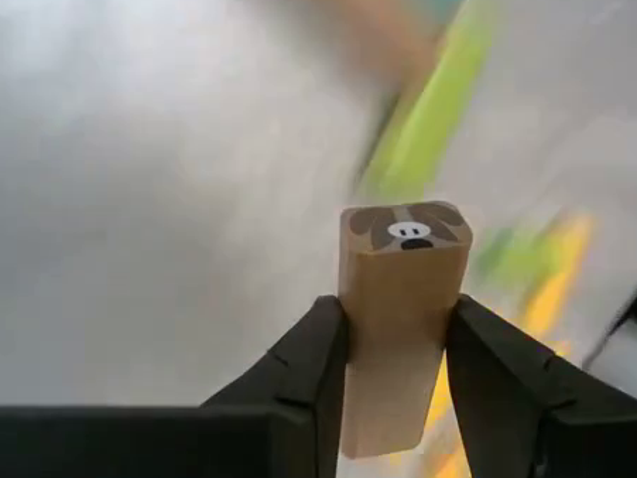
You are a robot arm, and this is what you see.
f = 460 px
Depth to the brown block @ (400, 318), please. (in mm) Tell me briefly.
About 91 mm.
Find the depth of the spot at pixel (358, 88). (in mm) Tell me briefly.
About 159 mm.
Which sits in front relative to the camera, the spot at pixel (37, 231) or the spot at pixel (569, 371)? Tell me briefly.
Going with the spot at pixel (569, 371).
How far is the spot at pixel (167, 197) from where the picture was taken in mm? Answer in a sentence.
I'd say 130 mm.
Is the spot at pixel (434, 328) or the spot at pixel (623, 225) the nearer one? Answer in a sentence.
The nearer one is the spot at pixel (434, 328).
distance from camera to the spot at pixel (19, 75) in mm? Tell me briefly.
102 mm, roughly.
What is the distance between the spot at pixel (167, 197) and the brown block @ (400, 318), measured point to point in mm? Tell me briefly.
Roughly 76 mm.
